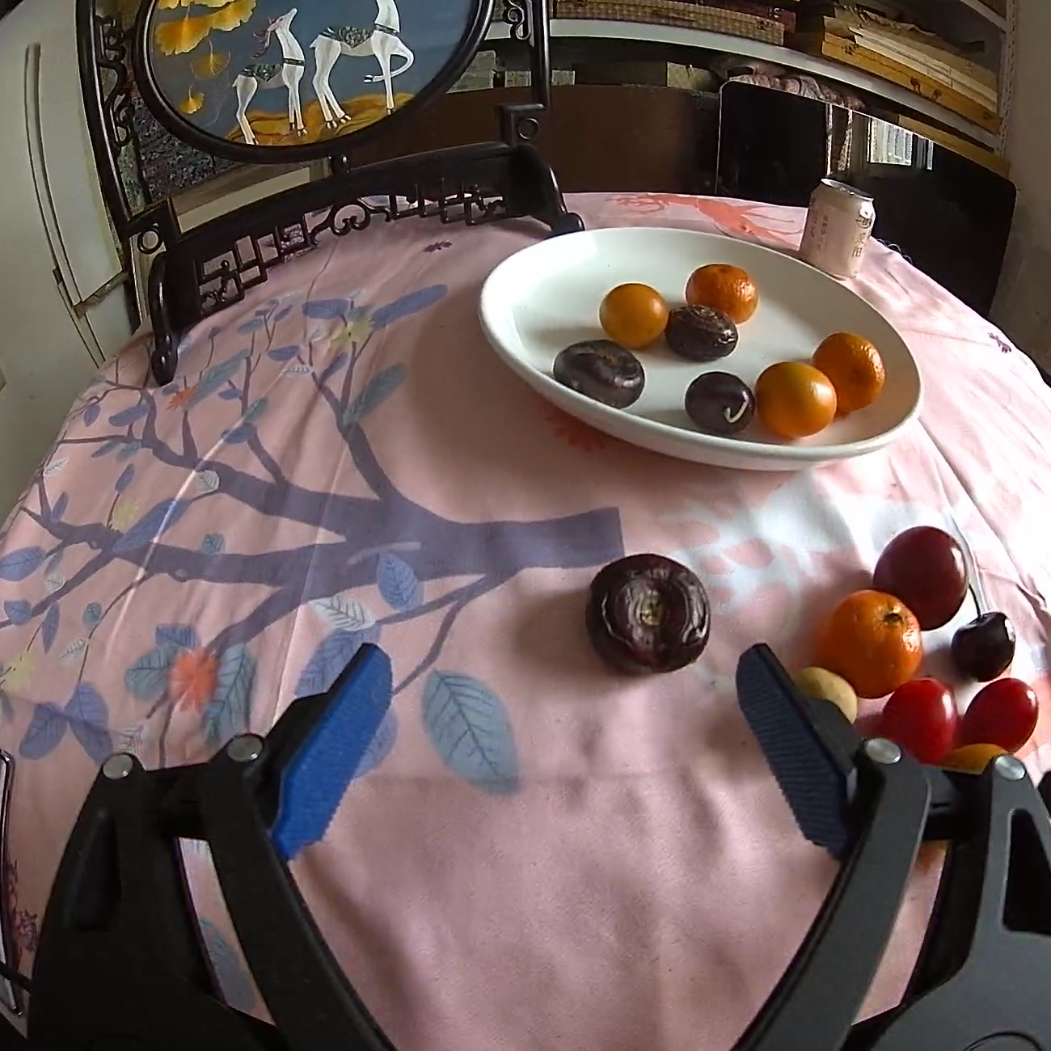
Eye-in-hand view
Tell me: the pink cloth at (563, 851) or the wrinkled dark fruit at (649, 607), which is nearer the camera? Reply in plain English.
The nearer one is the pink cloth.
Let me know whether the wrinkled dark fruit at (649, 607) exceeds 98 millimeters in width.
no
